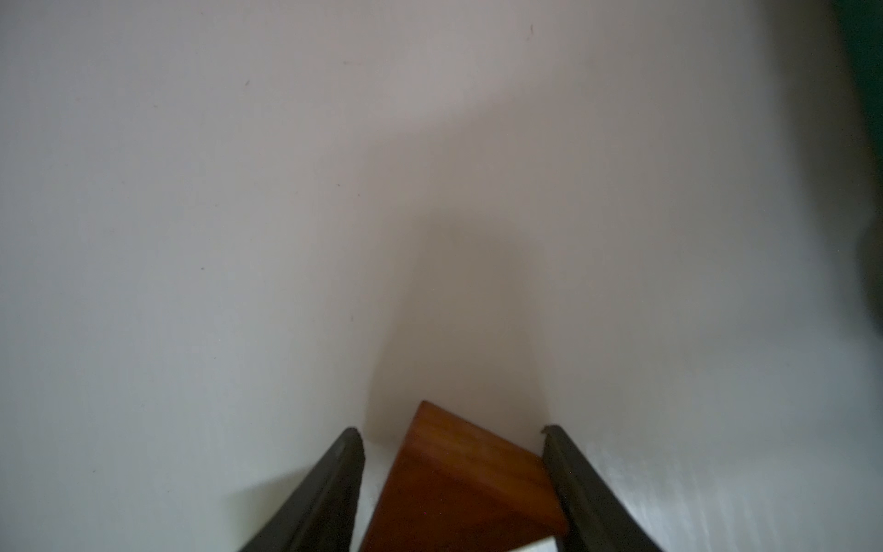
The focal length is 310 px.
The gripper tips — how far from the brown wedge @ (458, 478) in inches? 0.8 in
